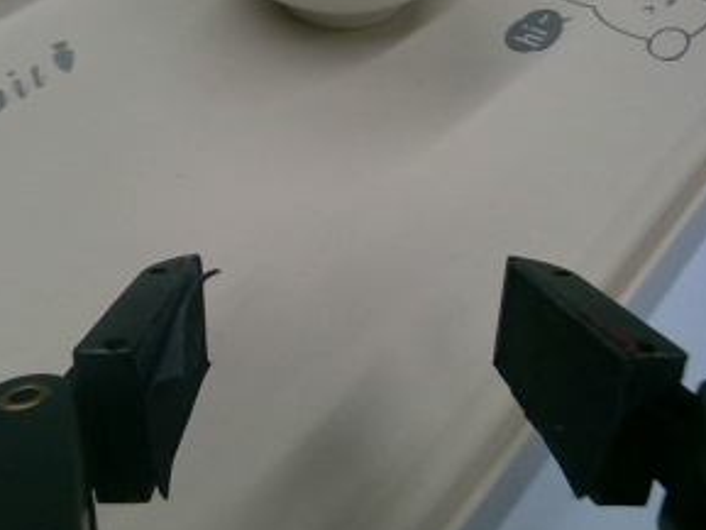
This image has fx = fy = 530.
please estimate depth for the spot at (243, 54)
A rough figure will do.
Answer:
21 cm or so.
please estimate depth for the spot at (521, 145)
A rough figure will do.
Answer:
20 cm or so.
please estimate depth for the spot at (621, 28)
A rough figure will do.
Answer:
23 cm or so.
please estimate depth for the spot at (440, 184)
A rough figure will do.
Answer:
19 cm or so.
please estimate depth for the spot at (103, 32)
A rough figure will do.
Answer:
22 cm or so.
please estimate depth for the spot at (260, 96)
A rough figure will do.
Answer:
20 cm or so.
